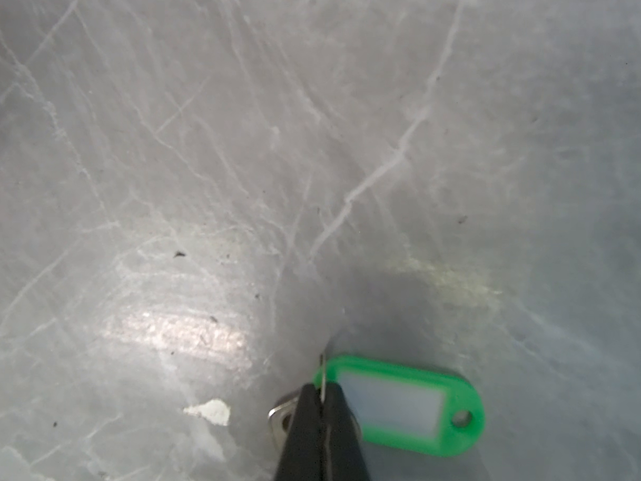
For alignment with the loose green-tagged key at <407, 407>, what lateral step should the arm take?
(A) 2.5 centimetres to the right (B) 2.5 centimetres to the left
A
